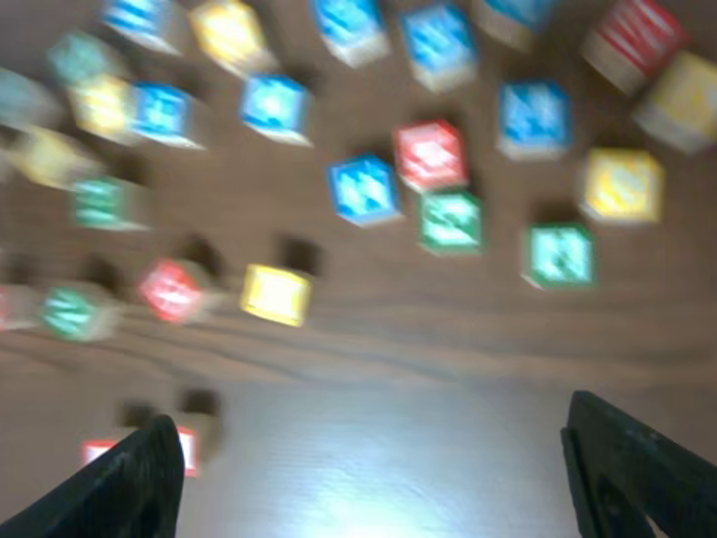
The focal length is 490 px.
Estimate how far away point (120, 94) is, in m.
0.314
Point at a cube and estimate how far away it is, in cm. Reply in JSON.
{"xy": [438, 36], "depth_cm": 27.3}
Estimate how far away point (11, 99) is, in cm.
33.2
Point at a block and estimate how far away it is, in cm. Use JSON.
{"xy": [693, 105], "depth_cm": 24.8}
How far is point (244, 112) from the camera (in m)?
0.330
